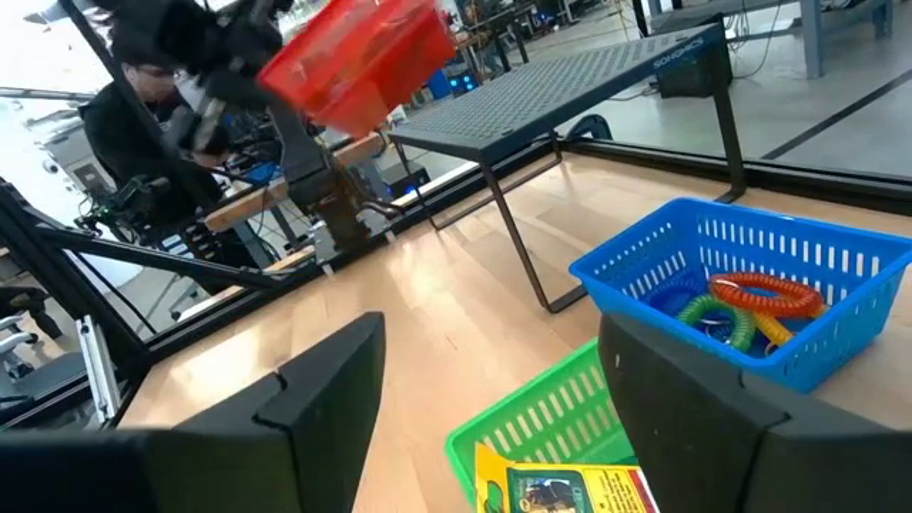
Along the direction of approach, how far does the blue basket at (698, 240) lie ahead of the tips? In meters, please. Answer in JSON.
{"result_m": 0.235}
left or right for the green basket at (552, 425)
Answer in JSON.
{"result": "right"}
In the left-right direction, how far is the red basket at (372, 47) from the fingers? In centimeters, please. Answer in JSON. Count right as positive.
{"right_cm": -7.3}
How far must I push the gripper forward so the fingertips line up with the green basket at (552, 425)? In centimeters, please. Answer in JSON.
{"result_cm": 10.9}
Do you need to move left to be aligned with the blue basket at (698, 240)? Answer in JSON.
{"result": false}
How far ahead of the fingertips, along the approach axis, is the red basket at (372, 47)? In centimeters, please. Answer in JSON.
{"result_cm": 28.6}
